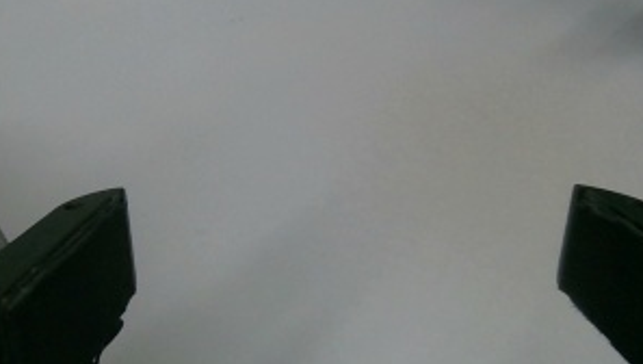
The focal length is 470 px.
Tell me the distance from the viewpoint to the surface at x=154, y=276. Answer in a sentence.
That's 18.8 centimetres.

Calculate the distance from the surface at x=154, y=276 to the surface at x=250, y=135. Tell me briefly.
Close to 9.0 centimetres.

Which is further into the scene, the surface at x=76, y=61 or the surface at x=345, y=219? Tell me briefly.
Looks like the surface at x=76, y=61.

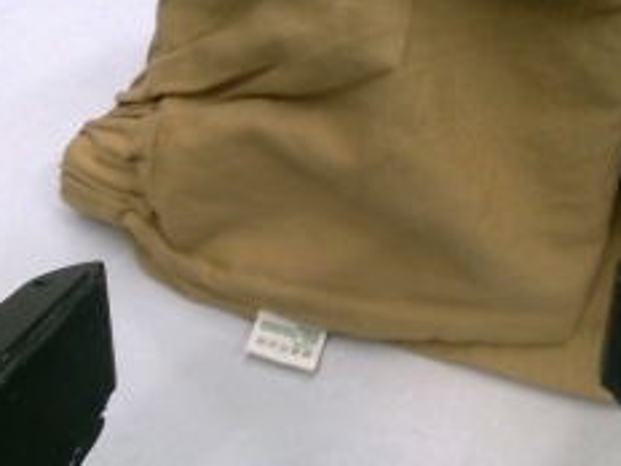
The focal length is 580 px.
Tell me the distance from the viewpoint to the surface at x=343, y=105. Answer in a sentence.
That's 16.8 centimetres.

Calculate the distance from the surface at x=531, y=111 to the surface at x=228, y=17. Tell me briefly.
Close to 9.8 centimetres.

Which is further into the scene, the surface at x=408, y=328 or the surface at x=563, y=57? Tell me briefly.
Looks like the surface at x=408, y=328.

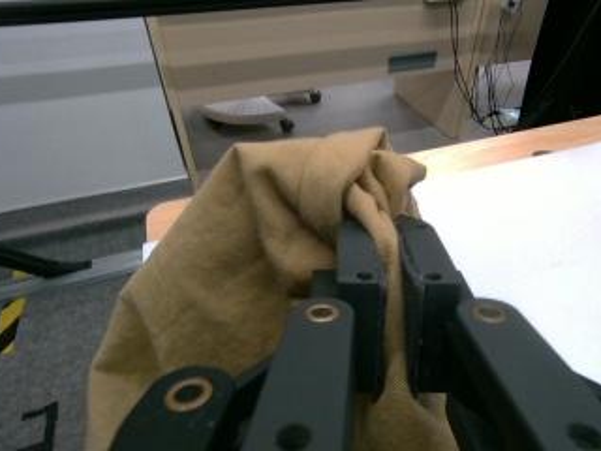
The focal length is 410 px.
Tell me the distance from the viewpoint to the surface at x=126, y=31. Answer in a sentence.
That's 120.1 centimetres.

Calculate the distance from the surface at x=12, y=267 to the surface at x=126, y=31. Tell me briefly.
Close to 72.8 centimetres.

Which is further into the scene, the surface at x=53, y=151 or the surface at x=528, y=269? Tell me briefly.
Looks like the surface at x=53, y=151.

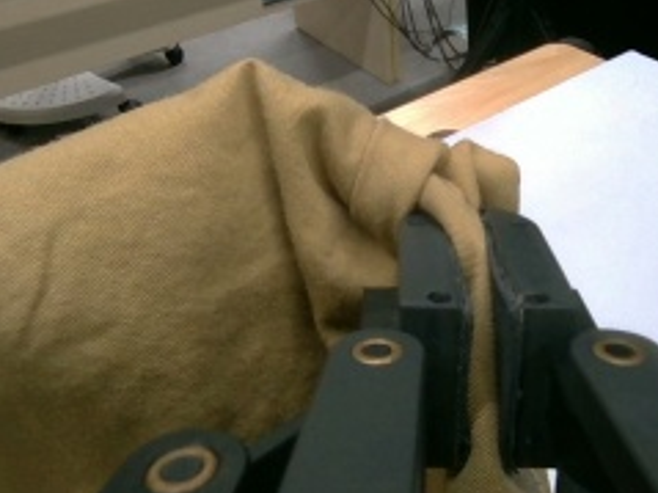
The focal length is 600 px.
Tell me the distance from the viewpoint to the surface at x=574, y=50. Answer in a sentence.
That's 66.5 centimetres.

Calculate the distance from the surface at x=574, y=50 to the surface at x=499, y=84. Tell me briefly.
Close to 12.2 centimetres.

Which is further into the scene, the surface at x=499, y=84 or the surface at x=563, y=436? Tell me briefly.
Looks like the surface at x=499, y=84.

